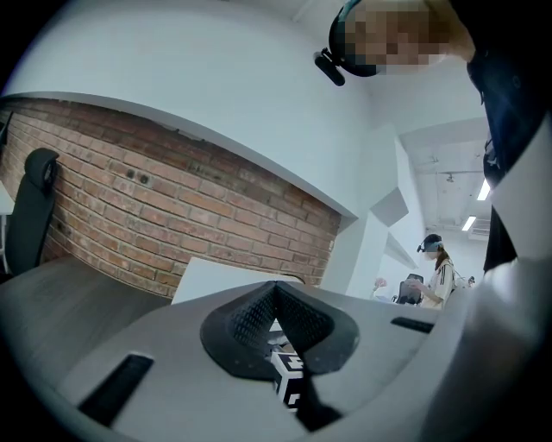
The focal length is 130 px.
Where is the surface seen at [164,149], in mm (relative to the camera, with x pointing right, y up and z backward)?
(-436, 276, -382)

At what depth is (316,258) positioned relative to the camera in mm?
755

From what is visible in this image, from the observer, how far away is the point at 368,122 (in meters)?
0.803

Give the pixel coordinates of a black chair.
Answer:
(30, 203)

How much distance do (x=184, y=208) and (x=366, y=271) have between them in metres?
1.033

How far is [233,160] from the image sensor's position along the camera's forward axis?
1.663ft

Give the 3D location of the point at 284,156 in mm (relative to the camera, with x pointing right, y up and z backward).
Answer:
(34, 242, -468)

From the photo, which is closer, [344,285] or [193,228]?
[193,228]

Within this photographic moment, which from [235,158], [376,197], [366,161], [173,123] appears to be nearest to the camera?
[173,123]

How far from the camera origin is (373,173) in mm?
683

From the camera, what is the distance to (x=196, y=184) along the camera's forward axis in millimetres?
454

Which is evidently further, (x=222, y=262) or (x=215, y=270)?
(x=222, y=262)

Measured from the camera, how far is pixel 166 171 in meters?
0.399

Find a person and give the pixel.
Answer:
(440, 268)

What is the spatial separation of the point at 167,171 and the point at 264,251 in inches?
20.97

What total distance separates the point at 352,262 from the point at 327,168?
0.538m

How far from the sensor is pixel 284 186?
0.622 metres

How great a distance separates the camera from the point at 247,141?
40.3 centimetres

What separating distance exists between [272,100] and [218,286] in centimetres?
68.3
